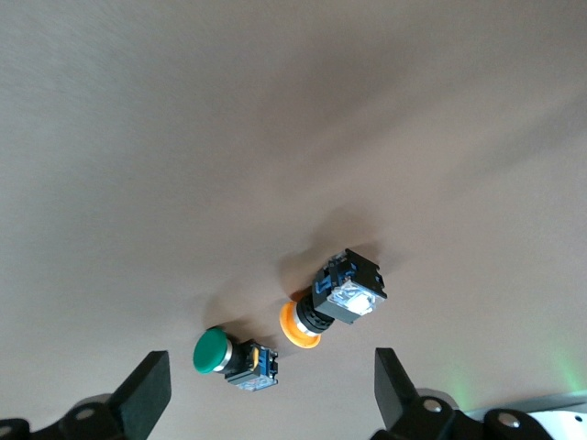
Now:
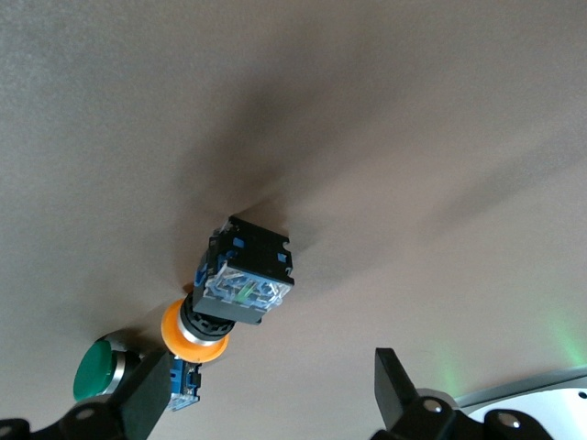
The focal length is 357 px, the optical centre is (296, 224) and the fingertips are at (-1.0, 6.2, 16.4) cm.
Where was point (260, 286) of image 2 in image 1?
[364, 297]
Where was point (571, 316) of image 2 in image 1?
[571, 345]
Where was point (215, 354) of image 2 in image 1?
[314, 343]
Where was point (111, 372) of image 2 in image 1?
[224, 353]
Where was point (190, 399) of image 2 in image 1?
[271, 381]
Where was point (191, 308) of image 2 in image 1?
[311, 308]
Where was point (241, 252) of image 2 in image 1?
[356, 273]
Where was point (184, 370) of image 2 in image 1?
[267, 359]
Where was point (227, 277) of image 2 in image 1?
[346, 289]
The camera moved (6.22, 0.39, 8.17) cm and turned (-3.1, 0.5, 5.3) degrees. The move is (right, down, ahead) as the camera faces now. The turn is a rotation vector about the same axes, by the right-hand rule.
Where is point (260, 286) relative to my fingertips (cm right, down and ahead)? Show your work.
In image 1: (364, 297)
Lens distortion: small
Without the rotation = (364, 297) rotated by (3.1, -0.5, -5.3) degrees = (366, 271)
Parallax in x = 366 − 260 = 106 px
Pixels from centre = 366 − 296 = 70 px
Depth = (focal length × move right − pixels from centre × move ahead) / parallax = (357 × 6.22 − 70 × 8.17) / 106 = (2220.54 − 571.9) / 106 = 1648.64 / 106 = 15.6 cm
Right of the camera = (x − centre x) × depth / focal length = (260 − 296) × 15.6 / 357 = -1.6 cm
Down from the camera = (y − centre y) × depth / focal length = (286 − 224) × 15.6 / 357 = 2.7 cm
From the fingertips = (right, down, depth) − fingertips = (-1.6, 2.7, 15.6) − (-1.0, 6.2, 16.4) = (-0.6, -3.5, -0.8) cm
Between the fingers? no
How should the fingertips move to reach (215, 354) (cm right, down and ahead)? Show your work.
In image 1: (314, 343)
Lens distortion: small
Without the rotation = (314, 343) rotated by (3.1, -0.5, -5.3) degrees = (320, 320)
Parallax in x = 320 − 215 = 105 px
Pixels from centre = 320 − 296 = 24 px
Depth = (focal length × move right − pixels from centre × move ahead) / parallax = (357 × 6.22 − 24 × 8.17) / 105 = (2220.54 − 196.08) / 105 = 2024.46 / 105 = 19.3 cm
Right of the camera = (x − centre x) × depth / focal length = (215 − 296) × 19.3 / 357 = -4.4 cm
Down from the camera = (y − centre y) × depth / focal length = (354 − 224) × 19.3 / 357 = 7.0 cm
From the fingertips = (right, down, depth) − fingertips = (-4.4, 7.0, 19.3) − (-1.0, 6.2, 16.4) = (-3.4, 0.8, 2.9) cm
Between the fingers? no
